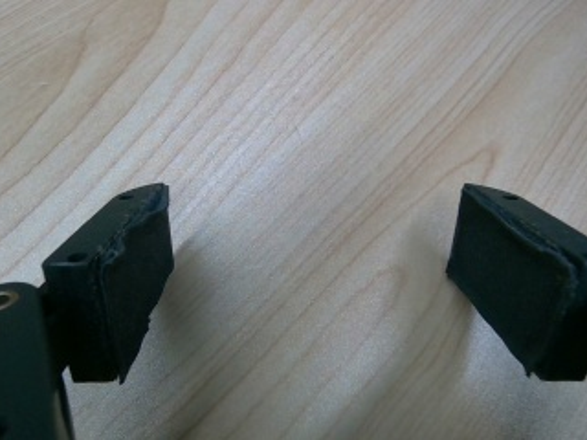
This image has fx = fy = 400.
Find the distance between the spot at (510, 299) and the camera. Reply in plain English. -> Maybe 7.5 centimeters.
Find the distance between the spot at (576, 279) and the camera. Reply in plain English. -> Maybe 6.2 centimeters.
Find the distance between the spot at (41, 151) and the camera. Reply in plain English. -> Maybe 11.5 centimeters.
